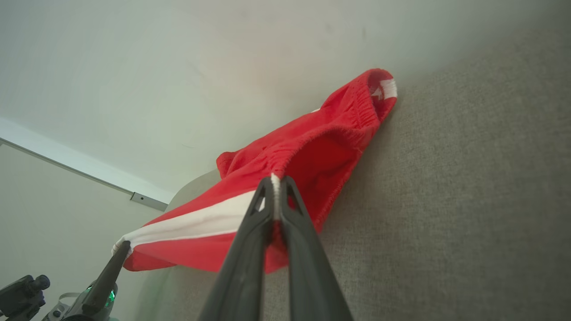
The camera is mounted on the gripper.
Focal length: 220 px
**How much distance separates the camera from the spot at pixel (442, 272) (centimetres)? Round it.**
About 9 cm

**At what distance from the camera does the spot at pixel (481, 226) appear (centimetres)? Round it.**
About 8 cm

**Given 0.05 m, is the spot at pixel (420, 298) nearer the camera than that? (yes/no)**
No

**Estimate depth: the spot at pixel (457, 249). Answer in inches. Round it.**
About 3 in

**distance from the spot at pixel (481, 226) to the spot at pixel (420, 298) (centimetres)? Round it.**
About 4 cm

